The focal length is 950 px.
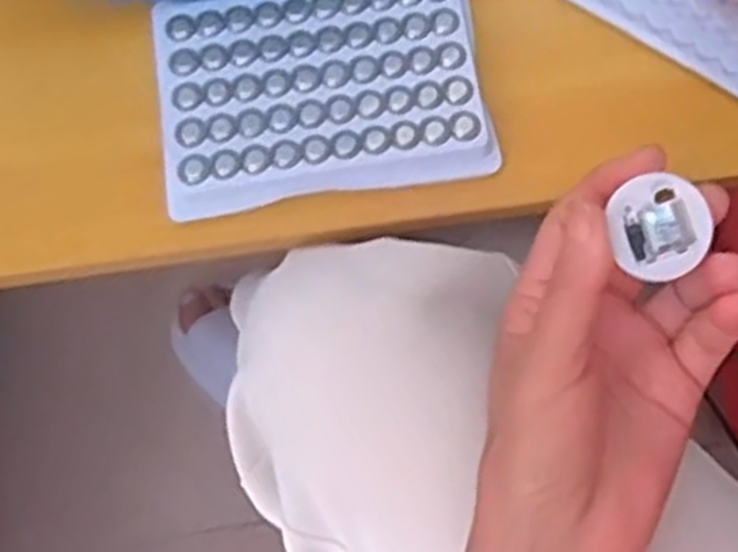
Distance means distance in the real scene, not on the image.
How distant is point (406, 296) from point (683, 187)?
0.348 ft

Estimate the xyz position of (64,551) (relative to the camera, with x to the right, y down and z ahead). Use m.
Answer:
(-0.266, 0.241, 0.880)

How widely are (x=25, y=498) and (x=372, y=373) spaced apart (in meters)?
0.633

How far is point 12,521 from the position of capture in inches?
33.76

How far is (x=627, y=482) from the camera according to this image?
295mm

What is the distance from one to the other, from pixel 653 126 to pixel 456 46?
0.085 meters

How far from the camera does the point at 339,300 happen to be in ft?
1.122

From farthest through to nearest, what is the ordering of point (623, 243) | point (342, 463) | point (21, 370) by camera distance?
1. point (21, 370)
2. point (342, 463)
3. point (623, 243)

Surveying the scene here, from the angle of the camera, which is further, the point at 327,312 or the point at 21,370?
the point at 21,370

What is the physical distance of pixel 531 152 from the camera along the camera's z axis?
1.238ft

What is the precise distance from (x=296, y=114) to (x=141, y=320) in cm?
61.6

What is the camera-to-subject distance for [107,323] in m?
0.927

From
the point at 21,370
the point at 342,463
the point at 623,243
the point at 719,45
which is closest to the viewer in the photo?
the point at 623,243

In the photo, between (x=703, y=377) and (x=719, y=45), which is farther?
(x=719, y=45)

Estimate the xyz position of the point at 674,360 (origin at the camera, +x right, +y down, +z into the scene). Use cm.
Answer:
(10.4, 2.8, 31.7)

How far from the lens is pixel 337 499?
339mm

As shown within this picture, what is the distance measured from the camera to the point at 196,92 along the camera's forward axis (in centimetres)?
37.3

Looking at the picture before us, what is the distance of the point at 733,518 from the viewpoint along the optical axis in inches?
14.30

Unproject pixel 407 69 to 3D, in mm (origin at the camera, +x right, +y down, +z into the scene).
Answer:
(15, -81, 369)

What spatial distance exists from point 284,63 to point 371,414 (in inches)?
5.60

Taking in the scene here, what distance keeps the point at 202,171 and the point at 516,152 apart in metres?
0.124

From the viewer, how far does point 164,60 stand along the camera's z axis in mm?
379

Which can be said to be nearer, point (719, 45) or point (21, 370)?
point (719, 45)
